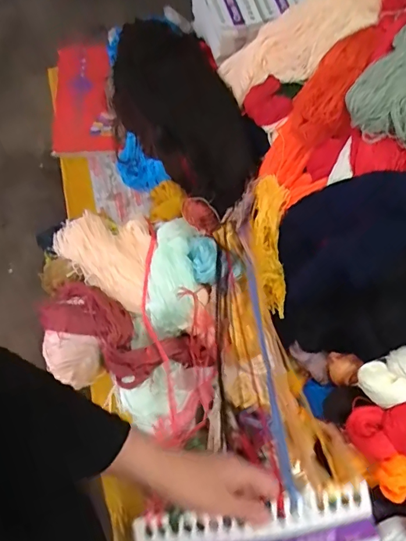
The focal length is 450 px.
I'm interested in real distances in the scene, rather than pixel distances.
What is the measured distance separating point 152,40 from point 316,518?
1.025 m

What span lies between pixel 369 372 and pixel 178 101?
764 mm

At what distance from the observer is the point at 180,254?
2.529 feet

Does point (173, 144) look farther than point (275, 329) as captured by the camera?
Yes

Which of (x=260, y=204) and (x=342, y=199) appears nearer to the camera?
(x=342, y=199)

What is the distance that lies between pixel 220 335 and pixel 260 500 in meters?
0.317

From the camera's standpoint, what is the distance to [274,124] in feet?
2.726

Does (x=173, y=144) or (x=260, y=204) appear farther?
(x=173, y=144)

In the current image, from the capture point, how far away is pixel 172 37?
1.082m

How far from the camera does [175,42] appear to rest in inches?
42.84

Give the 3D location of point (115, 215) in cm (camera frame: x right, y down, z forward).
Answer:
(-18.8, -11.7, 97.3)

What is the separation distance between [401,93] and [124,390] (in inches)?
25.05

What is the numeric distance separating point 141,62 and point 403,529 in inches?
40.83

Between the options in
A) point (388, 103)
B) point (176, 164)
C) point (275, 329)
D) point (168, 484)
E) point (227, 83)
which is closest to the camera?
point (168, 484)

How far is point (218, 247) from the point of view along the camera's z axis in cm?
77.5

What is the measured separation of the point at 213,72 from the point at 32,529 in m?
0.879

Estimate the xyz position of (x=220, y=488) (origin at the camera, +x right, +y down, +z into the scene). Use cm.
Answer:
(1.7, 20.8, 43.1)

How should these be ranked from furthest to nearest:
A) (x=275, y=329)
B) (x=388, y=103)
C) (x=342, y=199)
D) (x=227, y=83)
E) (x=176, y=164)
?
(x=176, y=164) → (x=227, y=83) → (x=275, y=329) → (x=342, y=199) → (x=388, y=103)

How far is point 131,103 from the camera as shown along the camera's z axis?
1030 millimetres

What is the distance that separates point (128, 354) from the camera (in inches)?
29.23

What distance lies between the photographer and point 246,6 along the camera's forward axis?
0.909 m

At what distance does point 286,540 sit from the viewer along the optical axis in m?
0.442

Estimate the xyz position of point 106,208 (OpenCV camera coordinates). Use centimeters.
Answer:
(-20.8, -13.3, 98.0)
